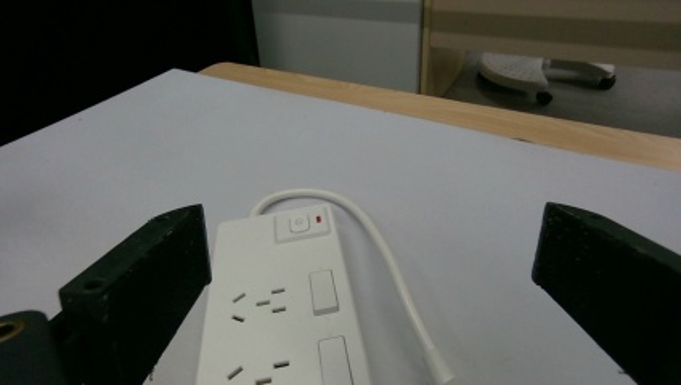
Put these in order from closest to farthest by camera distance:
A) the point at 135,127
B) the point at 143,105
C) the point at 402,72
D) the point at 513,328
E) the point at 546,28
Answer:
the point at 513,328 → the point at 135,127 → the point at 143,105 → the point at 546,28 → the point at 402,72

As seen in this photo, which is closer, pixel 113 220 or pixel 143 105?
pixel 113 220

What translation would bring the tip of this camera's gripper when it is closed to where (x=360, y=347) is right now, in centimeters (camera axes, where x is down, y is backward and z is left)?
(7.2, -6.3, -0.2)

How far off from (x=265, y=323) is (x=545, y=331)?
158 millimetres

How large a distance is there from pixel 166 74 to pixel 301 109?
30.0 cm

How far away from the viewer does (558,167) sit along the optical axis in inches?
12.06

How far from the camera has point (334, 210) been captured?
0.289 metres

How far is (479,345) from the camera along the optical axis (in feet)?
0.639

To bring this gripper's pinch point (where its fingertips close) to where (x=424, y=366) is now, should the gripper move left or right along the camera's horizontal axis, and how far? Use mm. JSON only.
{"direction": "right", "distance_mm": 37}

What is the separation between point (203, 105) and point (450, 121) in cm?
32.5

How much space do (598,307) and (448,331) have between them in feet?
0.456

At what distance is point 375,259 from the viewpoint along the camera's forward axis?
24.8cm

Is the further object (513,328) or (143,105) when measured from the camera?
(143,105)

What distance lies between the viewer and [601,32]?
105.8 centimetres

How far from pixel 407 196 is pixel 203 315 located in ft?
0.586

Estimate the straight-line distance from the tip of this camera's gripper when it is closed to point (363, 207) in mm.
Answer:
178

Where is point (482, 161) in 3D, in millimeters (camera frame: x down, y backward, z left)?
(-29, -323, -132)

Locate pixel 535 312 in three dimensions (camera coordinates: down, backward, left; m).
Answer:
(0.072, -0.207, -0.117)

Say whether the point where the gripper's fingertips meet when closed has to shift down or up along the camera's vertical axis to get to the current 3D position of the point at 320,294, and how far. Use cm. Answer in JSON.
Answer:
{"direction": "down", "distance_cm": 5.2}

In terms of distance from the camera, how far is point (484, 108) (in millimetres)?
428

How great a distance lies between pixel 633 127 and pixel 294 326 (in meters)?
1.695

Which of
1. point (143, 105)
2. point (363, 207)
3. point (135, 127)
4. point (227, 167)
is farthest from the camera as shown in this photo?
point (143, 105)

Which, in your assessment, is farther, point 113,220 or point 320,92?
point 320,92

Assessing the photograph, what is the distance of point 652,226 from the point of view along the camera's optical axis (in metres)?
0.247

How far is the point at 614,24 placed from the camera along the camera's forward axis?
3.381 feet

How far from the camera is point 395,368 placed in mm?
190

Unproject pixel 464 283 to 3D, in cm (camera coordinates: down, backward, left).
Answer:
(5.9, -22.7, -8.1)
